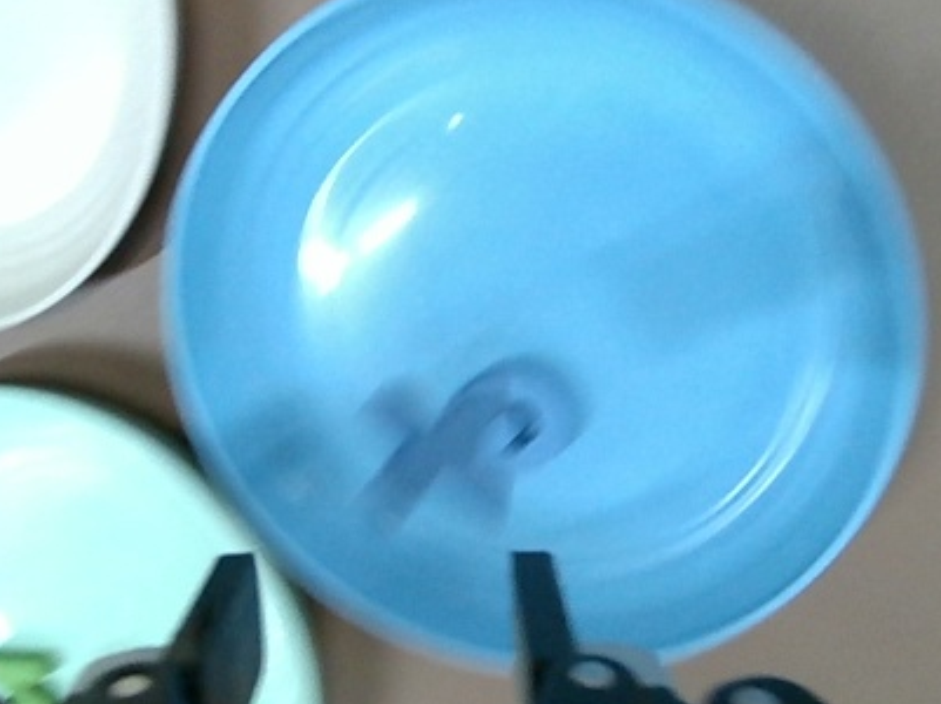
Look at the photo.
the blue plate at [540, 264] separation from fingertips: 112 mm.
